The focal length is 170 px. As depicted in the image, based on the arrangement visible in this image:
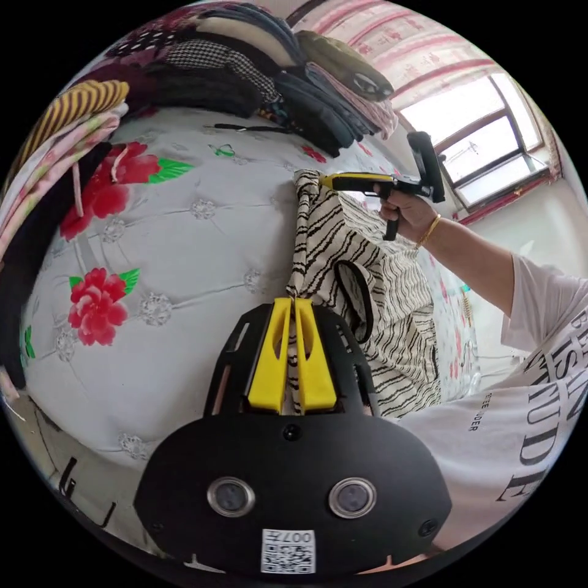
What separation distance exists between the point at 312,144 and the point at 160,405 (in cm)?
75.2

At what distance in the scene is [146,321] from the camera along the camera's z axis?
14.3cm

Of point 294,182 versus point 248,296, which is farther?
point 294,182

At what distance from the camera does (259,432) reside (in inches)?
1.79

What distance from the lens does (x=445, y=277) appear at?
2.959ft

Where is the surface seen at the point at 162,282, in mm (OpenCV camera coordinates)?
(-153, -19, 161)

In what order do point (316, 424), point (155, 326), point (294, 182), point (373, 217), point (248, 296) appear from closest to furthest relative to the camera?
point (316, 424)
point (155, 326)
point (248, 296)
point (294, 182)
point (373, 217)

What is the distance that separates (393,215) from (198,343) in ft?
1.158

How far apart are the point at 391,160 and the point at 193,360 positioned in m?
2.033

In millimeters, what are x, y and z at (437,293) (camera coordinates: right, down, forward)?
(680, -27, 670)

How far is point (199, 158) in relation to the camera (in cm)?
21.9

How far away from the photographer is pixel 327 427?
47mm

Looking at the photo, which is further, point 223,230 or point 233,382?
point 223,230

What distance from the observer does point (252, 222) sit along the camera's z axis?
24.4cm

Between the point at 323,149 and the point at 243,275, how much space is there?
584 millimetres

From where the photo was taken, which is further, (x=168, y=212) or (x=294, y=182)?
(x=294, y=182)

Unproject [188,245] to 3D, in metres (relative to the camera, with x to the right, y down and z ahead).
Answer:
(-0.135, -0.067, 0.186)

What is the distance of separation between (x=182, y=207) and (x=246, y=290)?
5.95 inches

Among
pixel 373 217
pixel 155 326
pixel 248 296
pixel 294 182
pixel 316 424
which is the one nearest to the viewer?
pixel 316 424

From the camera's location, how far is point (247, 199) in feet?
0.821

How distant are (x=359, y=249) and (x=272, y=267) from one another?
159 mm

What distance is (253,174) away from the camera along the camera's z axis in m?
0.273

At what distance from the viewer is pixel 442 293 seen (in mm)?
743
